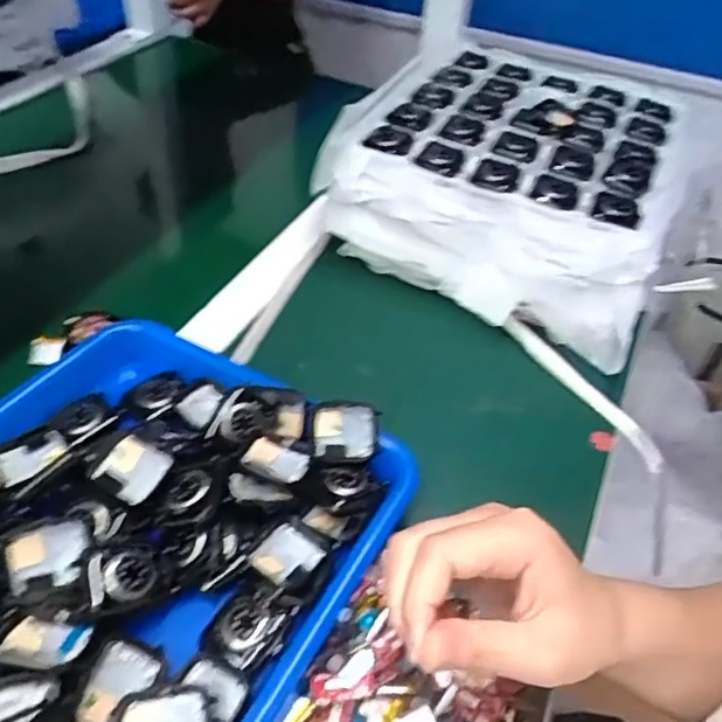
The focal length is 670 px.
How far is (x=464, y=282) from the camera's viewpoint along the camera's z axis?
522mm

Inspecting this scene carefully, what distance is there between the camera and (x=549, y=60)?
0.949m

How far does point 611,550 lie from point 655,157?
465mm

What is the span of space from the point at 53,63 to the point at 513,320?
2.100ft

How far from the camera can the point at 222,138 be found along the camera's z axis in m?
1.193

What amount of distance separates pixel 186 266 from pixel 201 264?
0.028 metres

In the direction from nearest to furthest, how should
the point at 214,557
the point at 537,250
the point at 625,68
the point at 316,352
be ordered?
the point at 214,557 → the point at 537,250 → the point at 316,352 → the point at 625,68

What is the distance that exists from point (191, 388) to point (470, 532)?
0.242m

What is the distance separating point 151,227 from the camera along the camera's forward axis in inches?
42.39

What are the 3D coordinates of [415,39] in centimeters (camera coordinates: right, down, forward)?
(8.2, -48.5, 101.2)

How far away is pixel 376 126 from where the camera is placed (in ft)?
1.827

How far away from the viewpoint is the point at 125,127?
89.0 centimetres

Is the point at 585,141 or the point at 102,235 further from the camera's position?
the point at 102,235

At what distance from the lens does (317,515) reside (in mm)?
385

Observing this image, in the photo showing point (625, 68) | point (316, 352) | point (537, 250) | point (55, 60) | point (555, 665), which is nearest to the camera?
point (555, 665)

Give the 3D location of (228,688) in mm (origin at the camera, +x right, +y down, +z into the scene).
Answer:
(-62, 154, 315)

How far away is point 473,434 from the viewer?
54.4cm

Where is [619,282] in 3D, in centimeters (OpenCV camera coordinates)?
(19.0, -5.8, 49.4)

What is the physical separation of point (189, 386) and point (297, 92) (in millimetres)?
760

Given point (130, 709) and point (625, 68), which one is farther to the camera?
point (625, 68)

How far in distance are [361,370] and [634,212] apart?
0.799ft

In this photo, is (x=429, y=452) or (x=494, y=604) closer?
(x=494, y=604)

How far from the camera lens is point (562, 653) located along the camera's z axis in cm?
26.5
